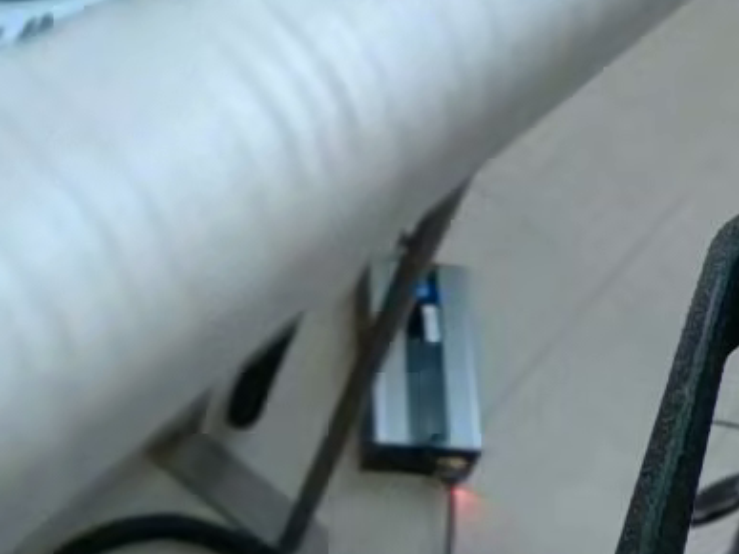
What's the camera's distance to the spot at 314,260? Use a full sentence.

From where the picture was taken, the spot at 314,260 is about 337 mm away.

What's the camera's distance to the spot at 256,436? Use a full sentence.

From where the picture was taken, the spot at 256,436 is about 1184 mm away.

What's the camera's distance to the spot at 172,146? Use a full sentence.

From where the picture was taken, the spot at 172,146 is about 313 mm away.

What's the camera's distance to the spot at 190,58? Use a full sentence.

From where the picture was taken, the spot at 190,58 is about 328 mm away.

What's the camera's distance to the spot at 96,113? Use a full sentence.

From where the picture was taken, the spot at 96,113 is about 311 mm away.

